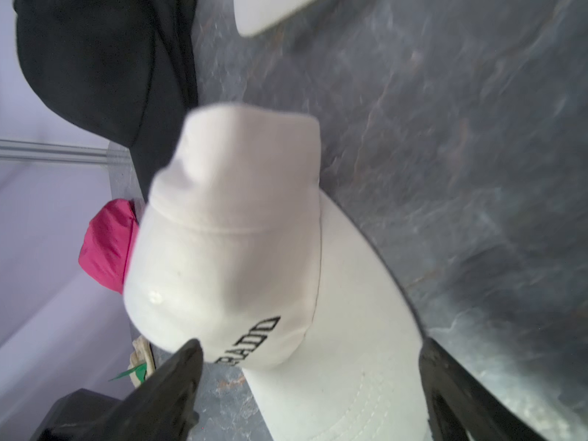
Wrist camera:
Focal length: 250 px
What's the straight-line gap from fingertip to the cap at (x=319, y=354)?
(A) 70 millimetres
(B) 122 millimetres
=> A
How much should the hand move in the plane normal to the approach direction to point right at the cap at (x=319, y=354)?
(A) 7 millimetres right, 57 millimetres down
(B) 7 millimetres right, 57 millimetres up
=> A
